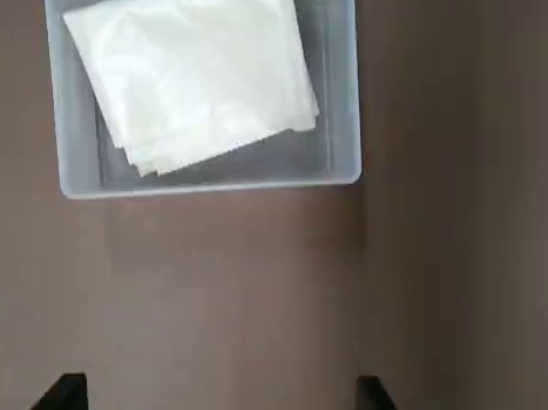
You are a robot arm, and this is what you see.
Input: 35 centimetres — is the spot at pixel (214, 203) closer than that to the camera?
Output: nope
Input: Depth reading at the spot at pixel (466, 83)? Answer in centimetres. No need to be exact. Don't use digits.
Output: sixty centimetres
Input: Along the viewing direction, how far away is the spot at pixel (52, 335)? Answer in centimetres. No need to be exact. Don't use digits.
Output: fifty-seven centimetres
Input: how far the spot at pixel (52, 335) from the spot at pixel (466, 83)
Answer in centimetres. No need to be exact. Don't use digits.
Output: sixty-three centimetres
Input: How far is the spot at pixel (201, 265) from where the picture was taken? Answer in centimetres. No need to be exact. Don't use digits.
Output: fifty-eight centimetres
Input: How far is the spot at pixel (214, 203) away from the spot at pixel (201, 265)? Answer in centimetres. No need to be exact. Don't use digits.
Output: eight centimetres
